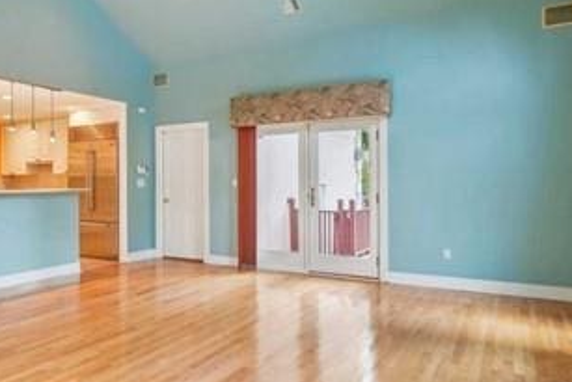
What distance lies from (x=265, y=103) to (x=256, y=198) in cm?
131

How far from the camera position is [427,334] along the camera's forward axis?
14.0ft

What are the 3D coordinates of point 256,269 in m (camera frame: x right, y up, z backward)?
(-0.46, -1.06, -6.98)

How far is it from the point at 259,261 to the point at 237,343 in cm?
330

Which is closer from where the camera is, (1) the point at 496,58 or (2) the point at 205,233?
(1) the point at 496,58

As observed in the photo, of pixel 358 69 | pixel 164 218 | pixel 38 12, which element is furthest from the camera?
pixel 164 218

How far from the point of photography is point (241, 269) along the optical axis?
6.94m

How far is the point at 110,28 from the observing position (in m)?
6.71

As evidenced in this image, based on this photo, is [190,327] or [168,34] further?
[168,34]

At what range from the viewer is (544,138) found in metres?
5.76

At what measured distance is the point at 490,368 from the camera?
359 cm

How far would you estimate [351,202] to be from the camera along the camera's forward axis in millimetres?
6493

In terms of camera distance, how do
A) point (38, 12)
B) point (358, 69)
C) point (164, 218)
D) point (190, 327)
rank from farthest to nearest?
1. point (164, 218)
2. point (358, 69)
3. point (38, 12)
4. point (190, 327)

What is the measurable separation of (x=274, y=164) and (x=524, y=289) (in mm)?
3063

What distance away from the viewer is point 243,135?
7.13 m

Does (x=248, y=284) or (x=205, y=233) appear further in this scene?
(x=205, y=233)

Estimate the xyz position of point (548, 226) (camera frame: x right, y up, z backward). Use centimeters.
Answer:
(249, -35, -577)

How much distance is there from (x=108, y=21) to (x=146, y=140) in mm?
1838

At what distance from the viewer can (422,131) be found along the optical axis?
6.21m

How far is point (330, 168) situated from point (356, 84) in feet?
3.46

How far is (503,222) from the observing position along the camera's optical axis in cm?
592

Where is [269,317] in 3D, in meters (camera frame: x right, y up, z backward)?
(-0.18, -1.11, -4.51)

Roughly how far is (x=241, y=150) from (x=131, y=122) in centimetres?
171
